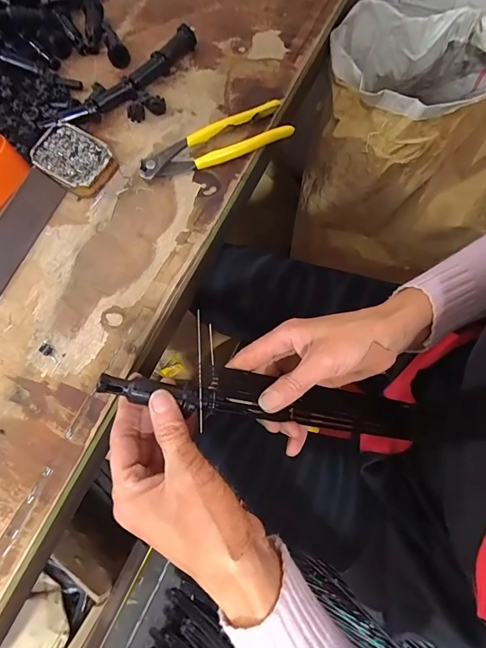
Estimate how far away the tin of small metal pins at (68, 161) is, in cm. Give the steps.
Edges: (42, 136), (108, 181)
Physical size parallel to the image plane ≈ 8.7 cm
Size in the image = sqrt((108 - 42)^2 + (181 - 136)^2) = 80 px
Focal length ≈ 380 px
Distance from the camera = focal length * physical size / size in the image = 380 * 8.7 / 80 = 41.3 cm
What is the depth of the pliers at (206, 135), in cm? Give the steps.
Edges: (148, 180), (287, 125)
Physical size parallel to the image plane ≈ 16.0 cm
Size in the image = sqrt((287 - 148)^2 + (180 - 125)^2) = 149 px
Distance from the camera = focal length * physical size / size in the image = 380 * 16.0 / 149 = 40.8 cm
